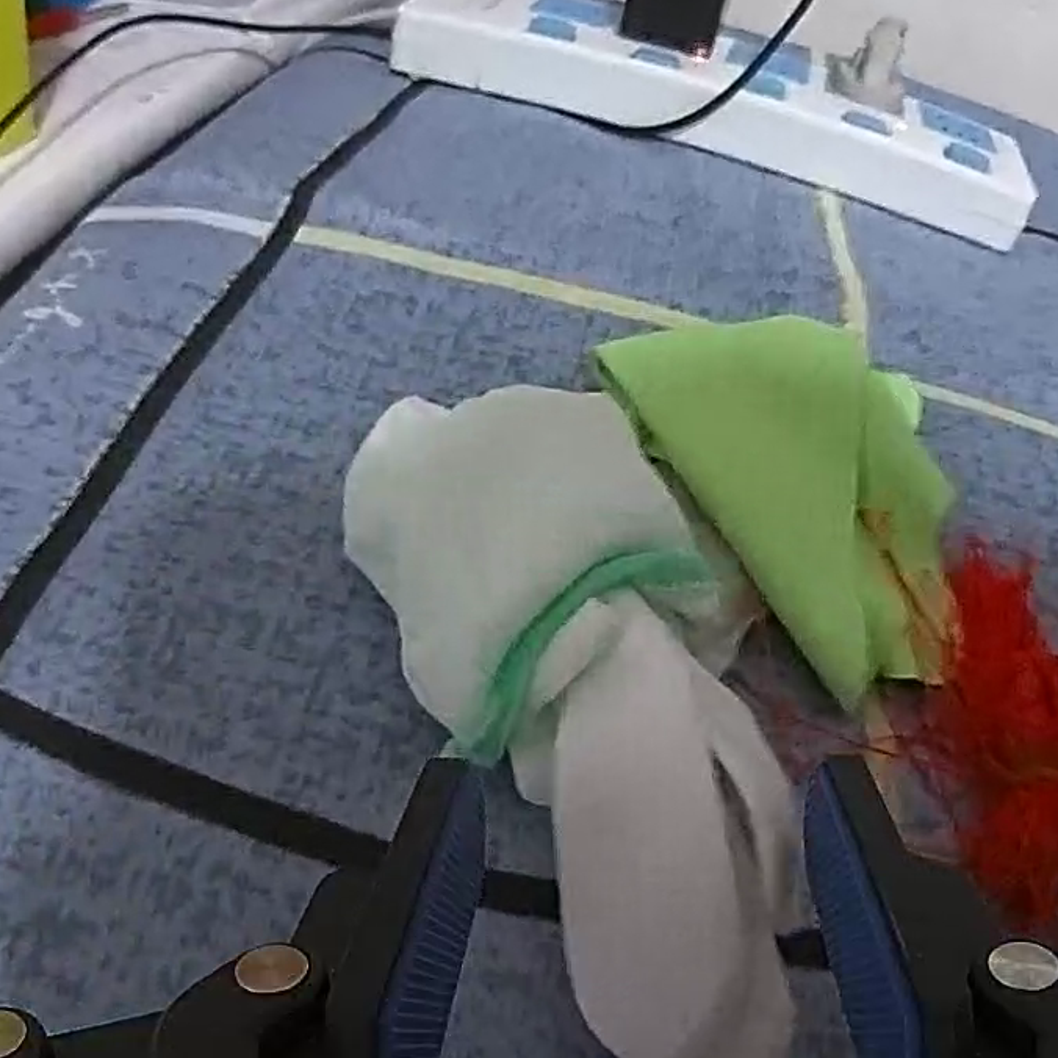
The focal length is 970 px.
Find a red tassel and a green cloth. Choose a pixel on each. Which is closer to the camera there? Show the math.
Red tassel: at (1016, 731), depth ≈ 16.7 cm
Green cloth: at (791, 442), depth ≈ 19.9 cm
Compare the depths: 16.7 < 19.9
Answer: red tassel
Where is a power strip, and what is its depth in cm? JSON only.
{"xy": [938, 166], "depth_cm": 33.0}
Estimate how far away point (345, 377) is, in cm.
21.3
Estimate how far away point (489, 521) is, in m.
0.156
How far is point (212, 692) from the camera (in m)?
0.152
